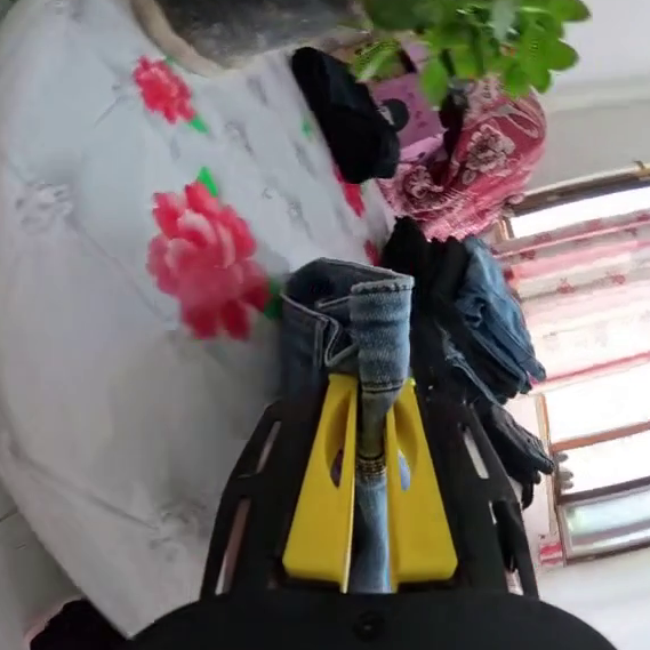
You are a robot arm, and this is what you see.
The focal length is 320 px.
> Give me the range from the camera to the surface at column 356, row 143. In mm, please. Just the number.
497
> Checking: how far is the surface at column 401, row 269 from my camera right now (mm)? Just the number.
583
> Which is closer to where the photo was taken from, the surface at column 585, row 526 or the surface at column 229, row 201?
surface at column 229, row 201
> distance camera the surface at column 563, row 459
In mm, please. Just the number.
1835
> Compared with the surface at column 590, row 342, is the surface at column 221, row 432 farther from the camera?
No.
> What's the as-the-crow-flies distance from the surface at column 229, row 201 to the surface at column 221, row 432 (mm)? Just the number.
186
